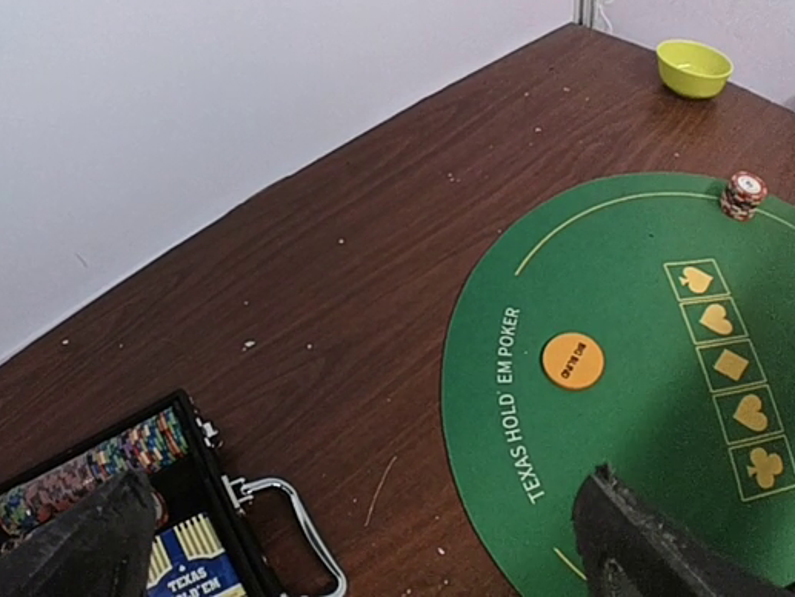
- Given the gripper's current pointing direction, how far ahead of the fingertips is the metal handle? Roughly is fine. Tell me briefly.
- Approx. 6 inches.
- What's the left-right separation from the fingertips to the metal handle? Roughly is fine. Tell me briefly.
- Just about 3 inches left.
